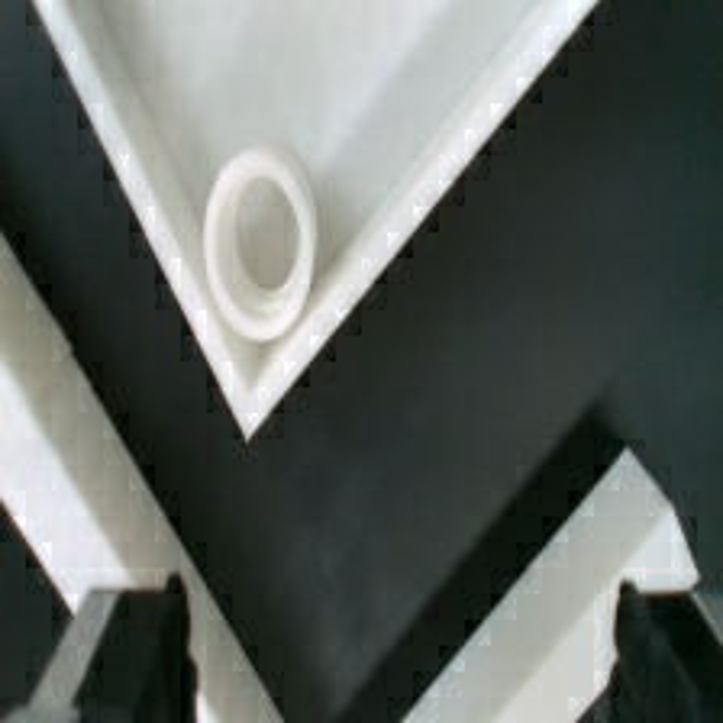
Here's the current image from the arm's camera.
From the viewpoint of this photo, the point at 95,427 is 18 centimetres away.
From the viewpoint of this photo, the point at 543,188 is 19 centimetres away.
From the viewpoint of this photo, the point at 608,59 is 18 centimetres away.
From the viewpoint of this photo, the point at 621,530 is 19 centimetres away.
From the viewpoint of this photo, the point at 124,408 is 19 centimetres away.
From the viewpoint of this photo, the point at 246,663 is 21 centimetres away.
